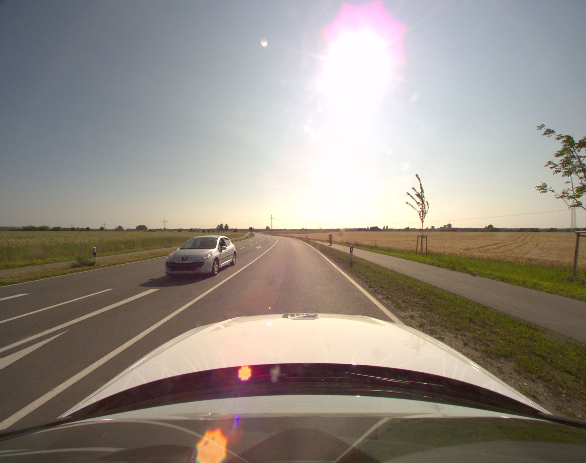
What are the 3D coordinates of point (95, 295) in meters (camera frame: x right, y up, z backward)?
(-5.17, -1.66, -5.62)

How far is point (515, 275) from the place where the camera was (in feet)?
29.1

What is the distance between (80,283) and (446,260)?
17.7 m

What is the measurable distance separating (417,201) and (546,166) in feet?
29.1

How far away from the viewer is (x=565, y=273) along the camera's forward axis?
855 cm

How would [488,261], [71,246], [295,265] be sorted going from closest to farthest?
[295,265] < [488,261] < [71,246]

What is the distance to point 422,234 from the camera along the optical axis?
686 inches

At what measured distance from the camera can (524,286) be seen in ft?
23.7

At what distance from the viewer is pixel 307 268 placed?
30.3 feet

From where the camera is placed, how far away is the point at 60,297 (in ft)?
18.2

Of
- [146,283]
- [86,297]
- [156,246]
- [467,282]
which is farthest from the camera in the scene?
[156,246]

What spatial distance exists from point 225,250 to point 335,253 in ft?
25.3

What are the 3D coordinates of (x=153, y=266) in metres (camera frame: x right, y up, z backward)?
(-7.00, -1.77, -10.70)

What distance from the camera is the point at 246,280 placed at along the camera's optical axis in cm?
701

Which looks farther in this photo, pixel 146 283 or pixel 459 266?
pixel 459 266

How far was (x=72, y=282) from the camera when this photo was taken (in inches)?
295

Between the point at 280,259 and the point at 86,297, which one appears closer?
the point at 86,297

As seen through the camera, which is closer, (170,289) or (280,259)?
(170,289)

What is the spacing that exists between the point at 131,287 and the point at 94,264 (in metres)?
6.85

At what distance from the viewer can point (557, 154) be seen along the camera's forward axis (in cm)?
771

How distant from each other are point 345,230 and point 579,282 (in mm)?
8113

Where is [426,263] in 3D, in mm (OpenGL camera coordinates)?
(7514, -1898, -12737)

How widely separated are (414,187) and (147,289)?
18044 mm
